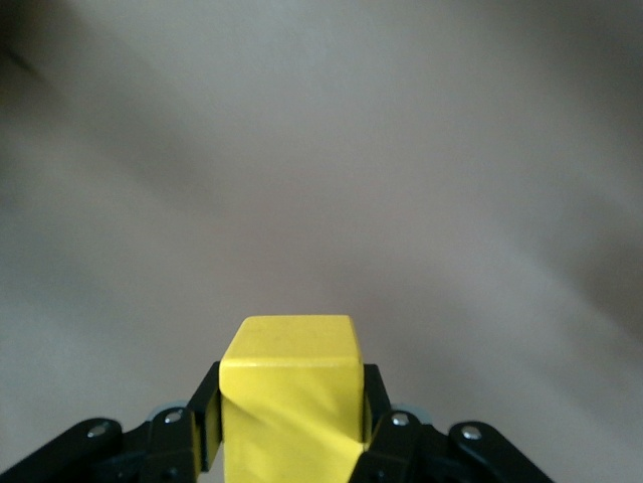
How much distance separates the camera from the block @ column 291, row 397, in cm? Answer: ~13.6 cm
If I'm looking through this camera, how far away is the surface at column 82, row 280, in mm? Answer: ~508 mm
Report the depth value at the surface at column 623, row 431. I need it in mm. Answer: ~464 mm
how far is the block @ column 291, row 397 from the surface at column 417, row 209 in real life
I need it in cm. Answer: ~33.6 cm
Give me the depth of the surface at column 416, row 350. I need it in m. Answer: ~0.473 m
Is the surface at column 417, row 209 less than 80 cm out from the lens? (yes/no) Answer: yes
